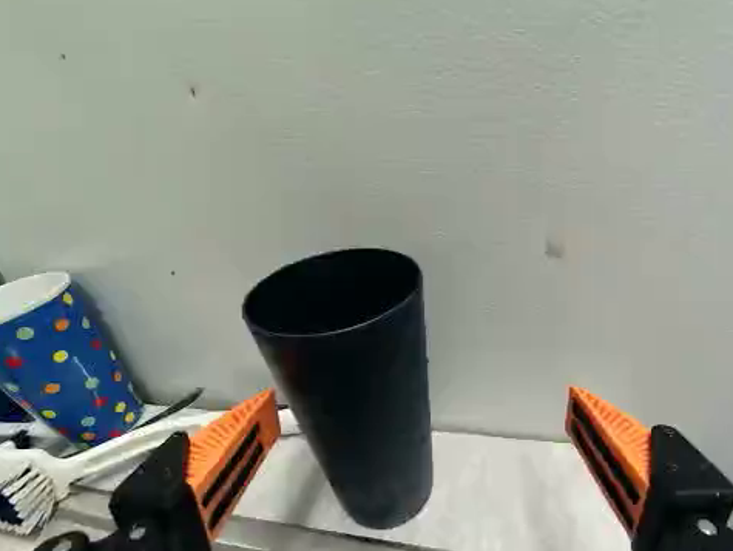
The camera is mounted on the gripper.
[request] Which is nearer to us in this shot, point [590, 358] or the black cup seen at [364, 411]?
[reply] the black cup seen at [364, 411]
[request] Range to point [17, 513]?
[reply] around 27.1 centimeters
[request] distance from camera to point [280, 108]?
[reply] around 21.8 centimeters
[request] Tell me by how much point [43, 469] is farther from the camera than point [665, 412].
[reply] around 7.8 centimeters
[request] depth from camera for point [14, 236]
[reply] around 35.4 centimeters
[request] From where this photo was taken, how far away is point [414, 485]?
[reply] around 21.3 centimeters
